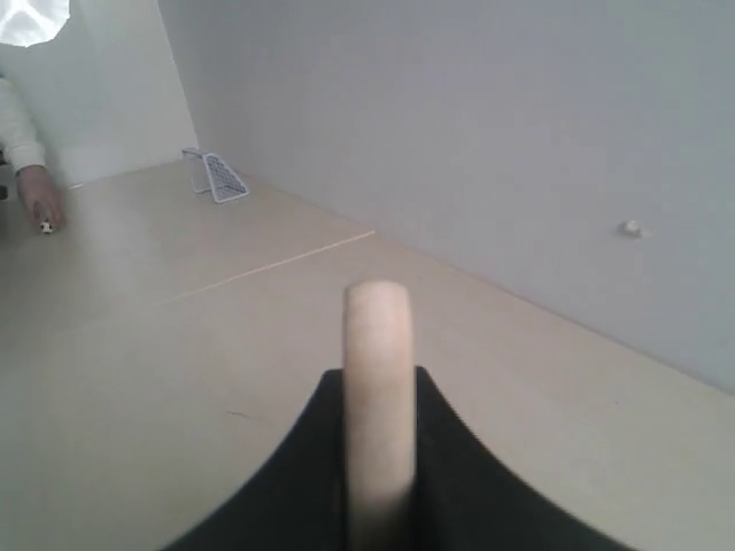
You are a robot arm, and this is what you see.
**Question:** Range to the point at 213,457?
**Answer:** 51.0 centimeters

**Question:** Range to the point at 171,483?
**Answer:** 48.6 centimeters

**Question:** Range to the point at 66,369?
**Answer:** 71.5 centimeters

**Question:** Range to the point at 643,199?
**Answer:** 49.7 centimeters

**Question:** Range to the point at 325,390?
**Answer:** 11.5 centimeters

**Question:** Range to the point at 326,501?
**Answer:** 8.2 centimeters

